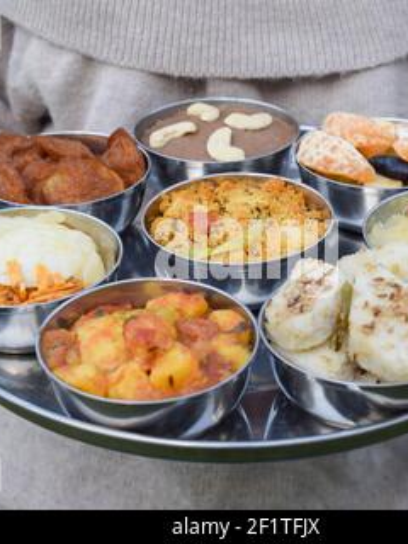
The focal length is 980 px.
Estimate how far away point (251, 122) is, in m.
0.592
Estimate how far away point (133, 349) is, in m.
0.429
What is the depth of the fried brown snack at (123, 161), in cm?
56.9
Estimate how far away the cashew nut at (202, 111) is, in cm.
59.5
